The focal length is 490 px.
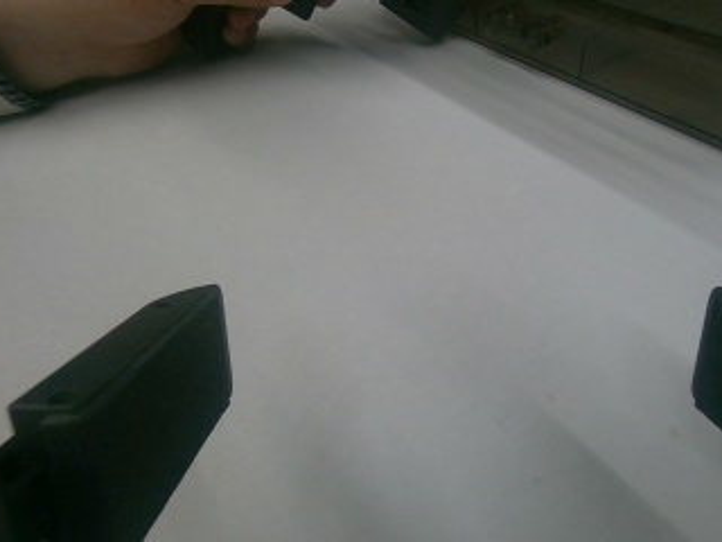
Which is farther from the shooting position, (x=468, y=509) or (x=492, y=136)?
(x=492, y=136)

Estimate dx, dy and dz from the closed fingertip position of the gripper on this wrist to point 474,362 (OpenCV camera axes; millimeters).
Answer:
(13, 19, 23)

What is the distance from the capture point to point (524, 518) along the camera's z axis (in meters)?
0.106

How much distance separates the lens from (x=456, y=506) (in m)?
0.110

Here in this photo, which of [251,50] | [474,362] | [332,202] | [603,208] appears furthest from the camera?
[251,50]

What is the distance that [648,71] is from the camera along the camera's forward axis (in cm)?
18.3

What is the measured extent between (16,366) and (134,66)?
18.8 centimetres

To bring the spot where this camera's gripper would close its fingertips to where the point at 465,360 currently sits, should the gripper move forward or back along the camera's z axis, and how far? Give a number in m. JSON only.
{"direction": "forward", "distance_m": 0.024}

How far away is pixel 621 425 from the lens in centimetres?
11.5

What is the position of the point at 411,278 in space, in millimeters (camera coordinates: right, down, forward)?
(17, 3, 158)

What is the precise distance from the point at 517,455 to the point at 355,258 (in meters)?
0.082

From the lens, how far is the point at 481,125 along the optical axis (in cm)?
20.9

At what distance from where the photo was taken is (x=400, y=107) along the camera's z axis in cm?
22.9

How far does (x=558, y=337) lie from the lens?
0.134m

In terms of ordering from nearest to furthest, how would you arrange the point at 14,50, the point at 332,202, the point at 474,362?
the point at 474,362 → the point at 332,202 → the point at 14,50

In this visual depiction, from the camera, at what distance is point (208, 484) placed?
0.124 metres

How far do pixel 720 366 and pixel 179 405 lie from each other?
0.086m

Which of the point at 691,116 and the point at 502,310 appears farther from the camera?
the point at 691,116

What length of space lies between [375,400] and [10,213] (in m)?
0.180

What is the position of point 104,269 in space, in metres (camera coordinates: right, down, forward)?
(-0.091, 0.000, 0.183)

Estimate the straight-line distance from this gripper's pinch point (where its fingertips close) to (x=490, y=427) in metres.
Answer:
0.037

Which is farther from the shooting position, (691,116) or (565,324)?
(691,116)

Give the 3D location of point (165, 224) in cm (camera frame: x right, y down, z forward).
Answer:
(-7.4, -1.8, 19.5)

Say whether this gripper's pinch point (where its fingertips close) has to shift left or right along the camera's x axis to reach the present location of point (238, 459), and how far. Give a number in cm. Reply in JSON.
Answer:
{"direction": "left", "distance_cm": 5.0}

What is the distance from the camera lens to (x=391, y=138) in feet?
0.696

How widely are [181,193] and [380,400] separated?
0.128 meters

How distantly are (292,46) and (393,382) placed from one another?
23.0 cm
